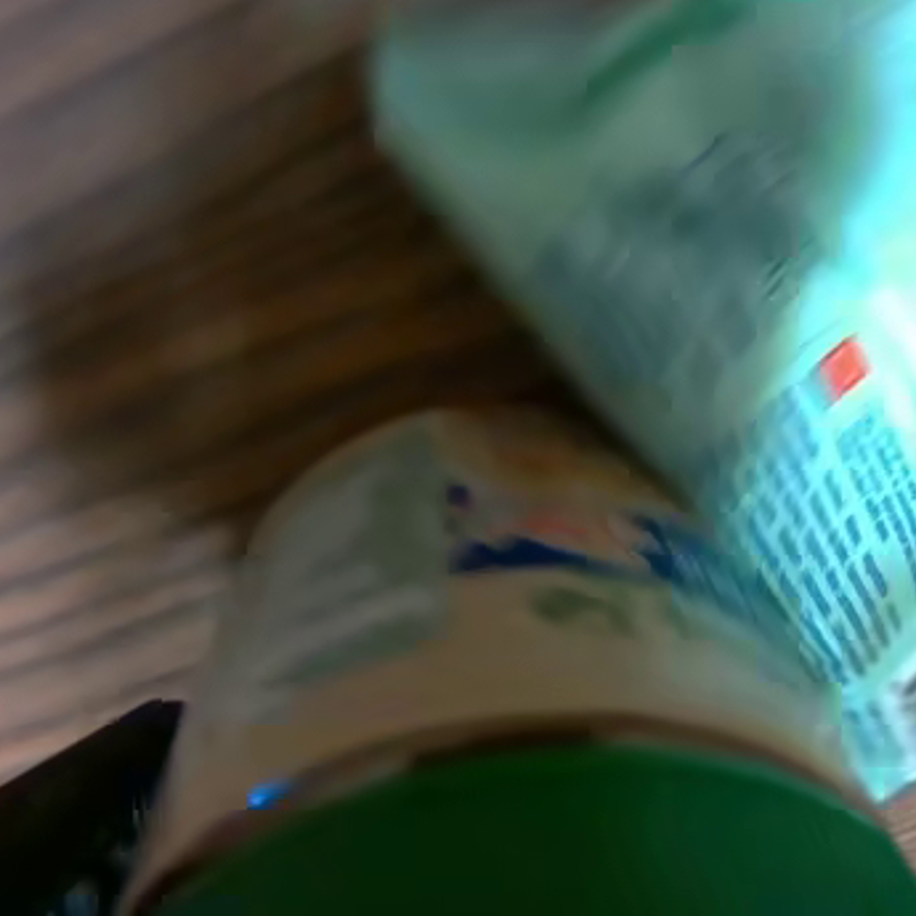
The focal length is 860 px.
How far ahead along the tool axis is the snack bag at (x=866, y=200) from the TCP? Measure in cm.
Estimated 2.9 centimetres.
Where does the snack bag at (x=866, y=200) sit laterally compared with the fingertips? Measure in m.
It comes to 0.033 metres to the right.
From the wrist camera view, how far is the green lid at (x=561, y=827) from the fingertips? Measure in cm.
4.3 centimetres.
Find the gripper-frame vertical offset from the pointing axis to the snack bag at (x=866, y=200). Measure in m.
Go 0.055 metres up.
